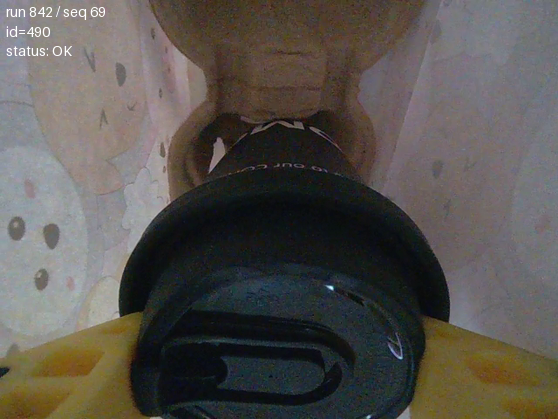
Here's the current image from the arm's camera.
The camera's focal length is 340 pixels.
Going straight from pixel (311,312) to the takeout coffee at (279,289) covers 1 centimeter.
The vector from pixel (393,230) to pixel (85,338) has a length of 7 centimeters.
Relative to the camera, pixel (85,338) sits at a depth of 8 centimeters.
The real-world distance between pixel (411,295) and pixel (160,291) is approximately 5 centimeters.
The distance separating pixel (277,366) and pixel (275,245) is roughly 3 centimeters.
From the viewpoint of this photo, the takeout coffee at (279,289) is 7 centimeters away.
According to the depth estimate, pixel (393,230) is 8 centimeters from the camera.
